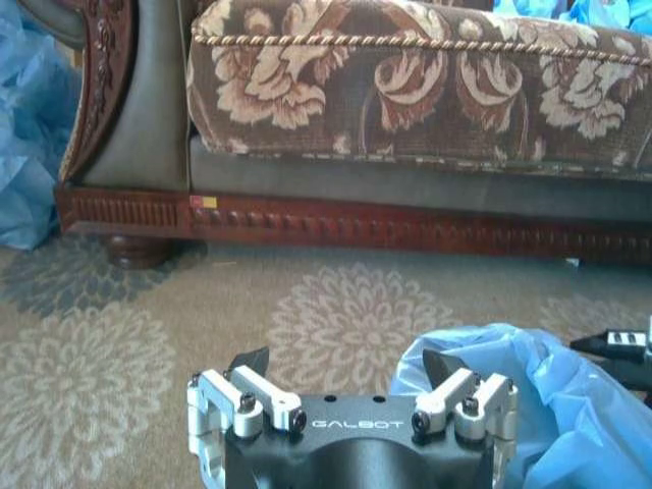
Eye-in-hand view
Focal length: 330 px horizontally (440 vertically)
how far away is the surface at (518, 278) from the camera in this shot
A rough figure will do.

approx. 37 inches

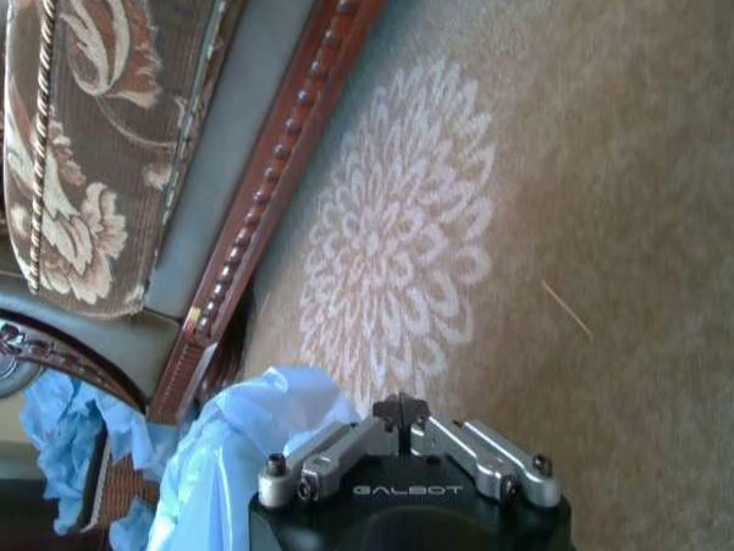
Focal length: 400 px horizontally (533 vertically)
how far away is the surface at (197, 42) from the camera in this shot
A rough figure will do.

approx. 19 inches

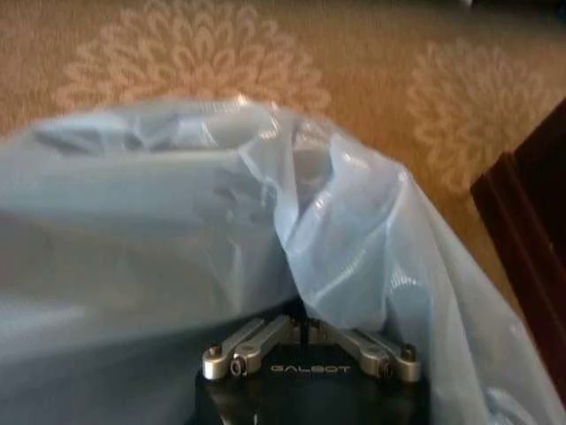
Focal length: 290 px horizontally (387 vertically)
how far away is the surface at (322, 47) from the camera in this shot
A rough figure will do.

approx. 23 inches

